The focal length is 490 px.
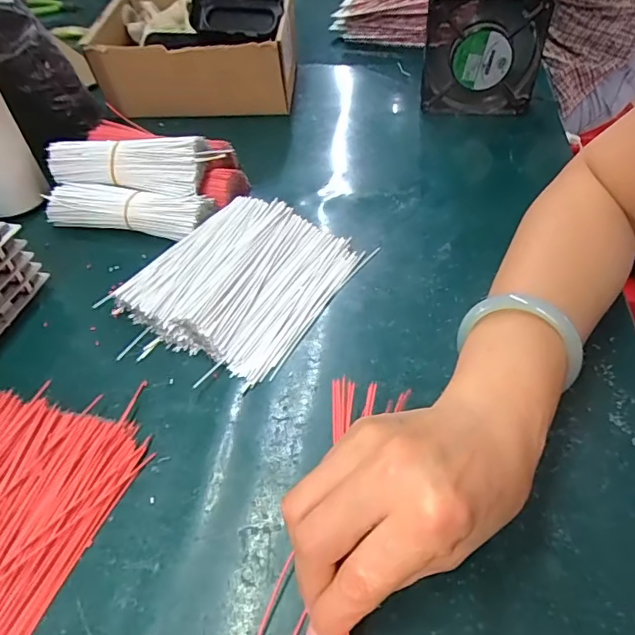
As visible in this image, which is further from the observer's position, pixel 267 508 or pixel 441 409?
pixel 267 508

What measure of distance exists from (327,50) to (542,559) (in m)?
0.691

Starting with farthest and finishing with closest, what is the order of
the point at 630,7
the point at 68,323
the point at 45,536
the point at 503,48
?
the point at 630,7
the point at 503,48
the point at 68,323
the point at 45,536

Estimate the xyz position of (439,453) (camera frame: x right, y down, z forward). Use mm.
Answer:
(51, 57, 204)

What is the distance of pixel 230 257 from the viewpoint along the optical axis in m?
0.380

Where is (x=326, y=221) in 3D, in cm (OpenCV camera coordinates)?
(0.8, -8.4, 42.6)

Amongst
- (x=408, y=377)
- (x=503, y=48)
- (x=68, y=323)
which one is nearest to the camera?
(x=408, y=377)

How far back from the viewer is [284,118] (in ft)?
1.854

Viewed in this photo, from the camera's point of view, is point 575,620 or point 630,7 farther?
point 630,7

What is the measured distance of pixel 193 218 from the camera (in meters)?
0.410

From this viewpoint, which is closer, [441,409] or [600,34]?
[441,409]

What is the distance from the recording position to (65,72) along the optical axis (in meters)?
0.496

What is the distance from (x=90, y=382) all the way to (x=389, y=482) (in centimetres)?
22.8

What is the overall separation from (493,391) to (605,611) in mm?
110

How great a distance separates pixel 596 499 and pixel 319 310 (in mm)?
209

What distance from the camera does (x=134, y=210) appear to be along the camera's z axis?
1.381 feet

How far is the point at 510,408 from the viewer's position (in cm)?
23.5

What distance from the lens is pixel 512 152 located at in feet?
1.871

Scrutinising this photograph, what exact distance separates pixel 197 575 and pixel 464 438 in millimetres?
150

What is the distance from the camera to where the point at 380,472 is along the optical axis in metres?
0.199

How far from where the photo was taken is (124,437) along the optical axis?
0.985 feet

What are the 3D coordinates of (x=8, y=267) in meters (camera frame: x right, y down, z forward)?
(-0.227, -0.037, 0.368)

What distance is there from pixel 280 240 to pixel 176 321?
0.111 meters
